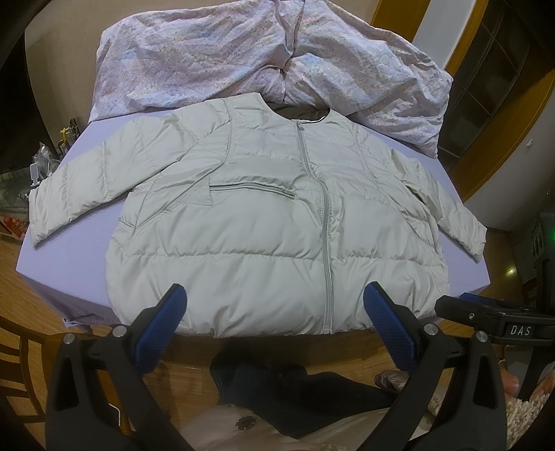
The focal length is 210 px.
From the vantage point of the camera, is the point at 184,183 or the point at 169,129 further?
the point at 169,129

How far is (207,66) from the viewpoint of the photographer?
0.41m

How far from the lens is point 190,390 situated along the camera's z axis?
67.4 cm

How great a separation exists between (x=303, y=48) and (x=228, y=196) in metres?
0.48

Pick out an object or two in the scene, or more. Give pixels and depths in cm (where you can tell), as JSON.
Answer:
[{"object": "jacket", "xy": [271, 222], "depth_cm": 26.8}, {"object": "rumpled floral quilt", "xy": [243, 52], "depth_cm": 40.4}, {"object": "lilac sheet", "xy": [69, 257]}]

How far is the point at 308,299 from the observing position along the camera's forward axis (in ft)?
0.80

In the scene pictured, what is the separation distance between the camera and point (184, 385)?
680 millimetres

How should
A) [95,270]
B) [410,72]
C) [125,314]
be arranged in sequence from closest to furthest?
[125,314] < [95,270] < [410,72]

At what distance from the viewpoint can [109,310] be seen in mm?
220

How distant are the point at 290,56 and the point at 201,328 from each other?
0.63m

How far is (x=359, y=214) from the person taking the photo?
1.009ft

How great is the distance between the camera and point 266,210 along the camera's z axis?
10.83 inches

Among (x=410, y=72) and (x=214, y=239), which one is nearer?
(x=214, y=239)

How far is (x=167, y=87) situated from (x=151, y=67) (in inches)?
3.25

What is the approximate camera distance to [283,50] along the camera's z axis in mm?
418

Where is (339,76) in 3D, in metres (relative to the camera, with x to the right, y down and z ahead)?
(0.170, -0.410, 0.460)

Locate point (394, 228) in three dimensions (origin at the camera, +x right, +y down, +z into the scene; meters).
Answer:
(0.196, 0.002, 0.318)

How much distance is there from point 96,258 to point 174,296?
0.27 meters
